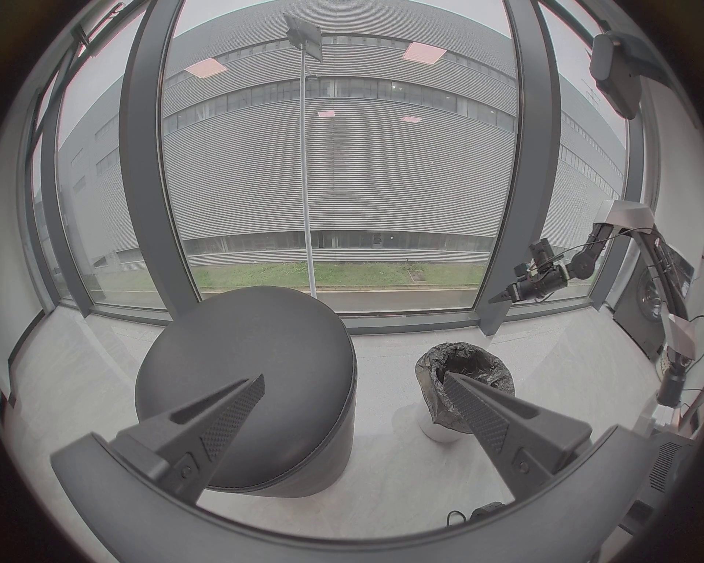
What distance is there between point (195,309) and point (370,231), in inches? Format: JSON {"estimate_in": 23.6}
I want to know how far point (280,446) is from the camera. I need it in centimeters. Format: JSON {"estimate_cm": 12.6}
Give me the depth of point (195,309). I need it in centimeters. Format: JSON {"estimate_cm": 26.3}
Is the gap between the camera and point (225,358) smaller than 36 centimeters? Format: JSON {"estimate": true}
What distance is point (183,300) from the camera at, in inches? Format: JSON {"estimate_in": 27.1}
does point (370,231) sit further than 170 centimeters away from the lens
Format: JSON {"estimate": false}
